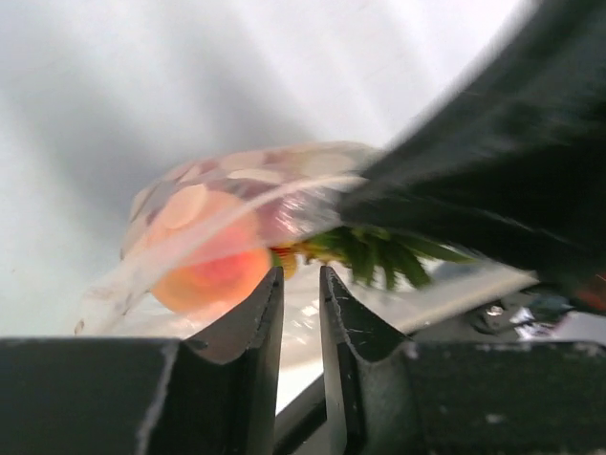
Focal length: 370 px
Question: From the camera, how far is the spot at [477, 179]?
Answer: Somewhere near 4.5 inches.

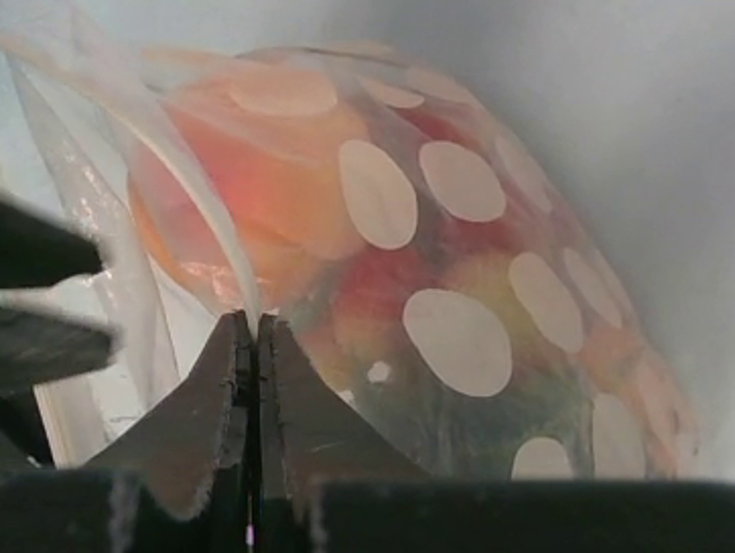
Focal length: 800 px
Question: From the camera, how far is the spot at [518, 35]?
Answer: Somewhere near 13.5 inches.

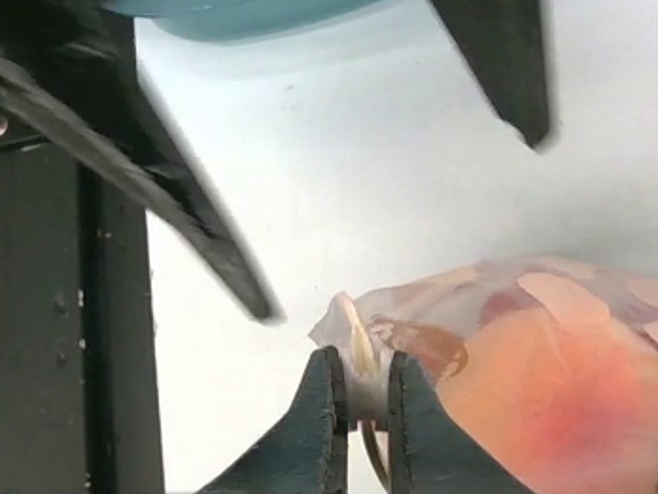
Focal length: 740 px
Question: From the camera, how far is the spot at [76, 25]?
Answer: Somewhere near 4.8 inches.

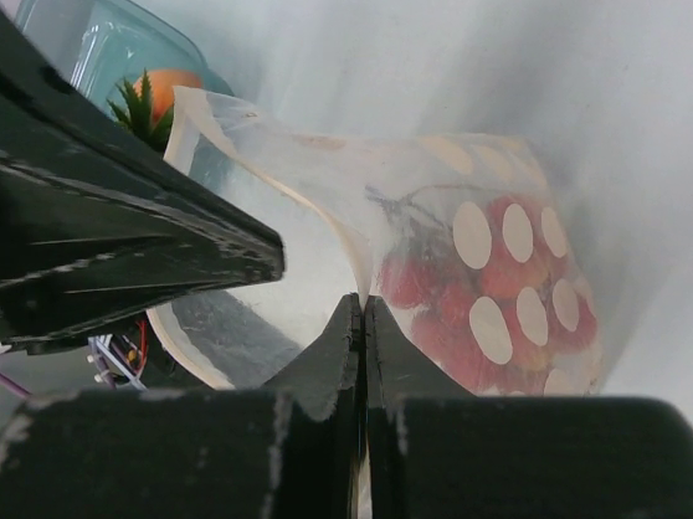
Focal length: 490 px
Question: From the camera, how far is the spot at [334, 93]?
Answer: Somewhere near 17.4 inches.

